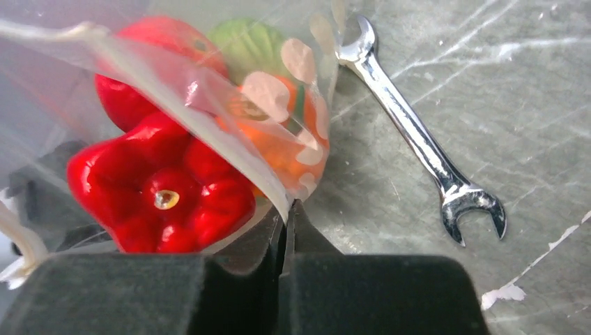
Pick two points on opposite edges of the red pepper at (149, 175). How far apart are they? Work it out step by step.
Physical size ≈ 6.1 cm
Endpoints: (115, 138), (211, 243)
Size in the image = √((211 - 115)² + (243 - 138)²) = 142 px
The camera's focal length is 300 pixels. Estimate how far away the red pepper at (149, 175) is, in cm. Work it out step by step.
Distance = focal length · physical size / size in the image = 300 · 6.1 / 142 = 12.9 cm
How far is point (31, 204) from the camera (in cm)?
22.7
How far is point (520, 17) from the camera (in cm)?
22.5
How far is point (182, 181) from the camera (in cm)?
13.6
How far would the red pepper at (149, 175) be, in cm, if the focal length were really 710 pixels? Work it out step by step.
Distance = focal length · physical size / size in the image = 710 · 6.1 / 142 = 30.5 cm
